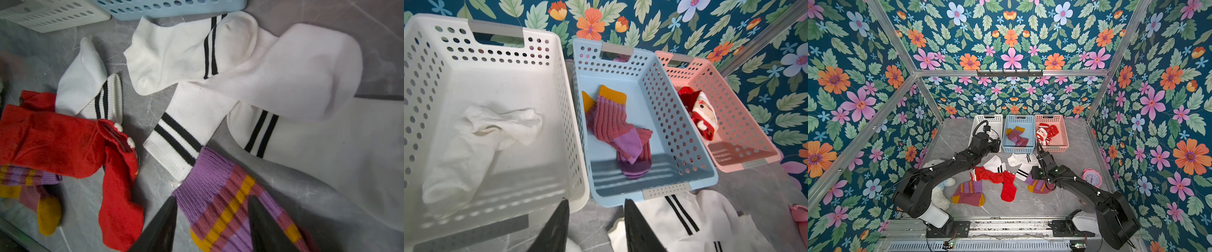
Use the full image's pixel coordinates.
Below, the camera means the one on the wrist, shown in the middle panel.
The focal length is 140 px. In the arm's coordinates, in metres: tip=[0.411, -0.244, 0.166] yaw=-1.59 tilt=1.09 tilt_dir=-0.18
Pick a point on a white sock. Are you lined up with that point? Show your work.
White sock: pixel (491, 126)
Where the gripper would land, going straight down: (570, 219)
Offset right in the picture ≈ -0.131 m
Offset up in the picture ≈ 0.106 m
Picture right, in the arm's axes = (cos(yaw), sin(yaw)) = (cos(-1.59), sin(-1.59)) = (-0.019, -1.000)
Picture up, in the arm's axes = (-sin(yaw), cos(yaw)) = (1.000, -0.019)
Move = offset right * picture right + offset up * picture up = -0.131 * (-0.019, -1.000) + 0.106 * (1.000, -0.019) = (0.108, 0.129) m
New position = tip + move = (0.411, -0.244) + (0.108, 0.129) = (0.519, -0.115) m
Distance to move = sqrt(0.108^2 + 0.129^2) = 0.168 m
Lined up (within 0.02 m)? 0.168 >= 0.02, so no
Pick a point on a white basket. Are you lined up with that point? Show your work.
White basket: pixel (502, 54)
Where the gripper would land, going straight down: (570, 219)
Offset right in the picture ≈ -0.165 m
Offset up in the picture ≈ 0.256 m
Picture right, in the arm's axes = (cos(yaw), sin(yaw)) = (cos(-1.59), sin(-1.59)) = (-0.019, -1.000)
Picture up, in the arm's axes = (-sin(yaw), cos(yaw)) = (1.000, -0.019)
Move = offset right * picture right + offset up * picture up = -0.165 * (-0.019, -1.000) + 0.256 * (1.000, -0.019) = (0.259, 0.160) m
New position = tip + move = (0.411, -0.244) + (0.259, 0.160) = (0.670, -0.084) m
Distance to move = sqrt(0.259^2 + 0.160^2) = 0.304 m
Lined up (within 0.02 m)? 0.304 >= 0.02, so no
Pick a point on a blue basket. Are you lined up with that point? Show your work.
Blue basket: pixel (662, 87)
Where the gripper would land, going straight down: (570, 219)
Offset right in the picture ≈ 0.174 m
Offset up in the picture ≈ 0.241 m
Picture right, in the arm's axes = (cos(yaw), sin(yaw)) = (cos(-1.59), sin(-1.59)) = (-0.019, -1.000)
Picture up, in the arm's axes = (-sin(yaw), cos(yaw)) = (1.000, -0.019)
Move = offset right * picture right + offset up * picture up = 0.174 * (-0.019, -1.000) + 0.241 * (1.000, -0.019) = (0.238, -0.179) m
New position = tip + move = (0.411, -0.244) + (0.238, -0.179) = (0.649, -0.423) m
Distance to move = sqrt(0.238^2 + (-0.179)^2) = 0.298 m
Lined up (within 0.02 m)? 0.298 >= 0.02, so no
